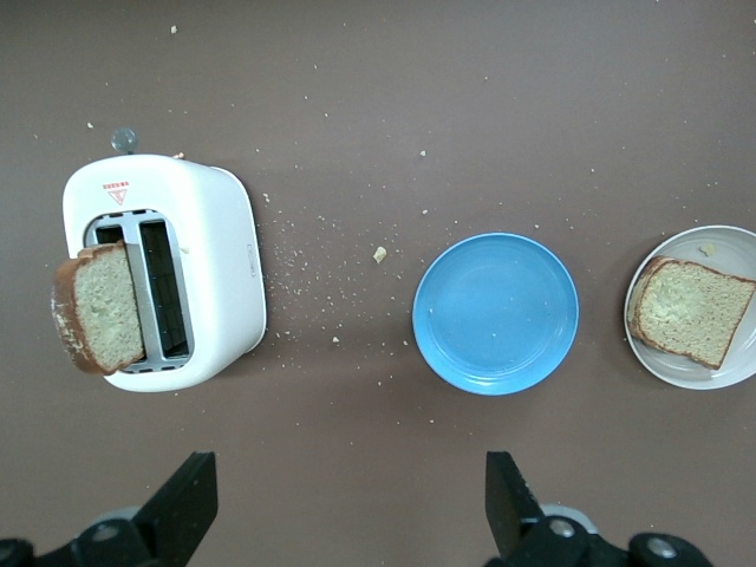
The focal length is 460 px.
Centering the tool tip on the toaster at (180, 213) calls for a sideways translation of 17.0 cm to the left.
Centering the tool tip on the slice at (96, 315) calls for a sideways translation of 22.3 cm to the left.
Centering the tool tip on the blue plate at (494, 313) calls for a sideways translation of 14.8 cm to the right.
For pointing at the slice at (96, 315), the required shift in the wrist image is up.
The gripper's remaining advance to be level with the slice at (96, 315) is 20.9 cm.
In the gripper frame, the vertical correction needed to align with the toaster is 10.8 cm up.
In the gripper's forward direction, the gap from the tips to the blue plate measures 40.1 cm.
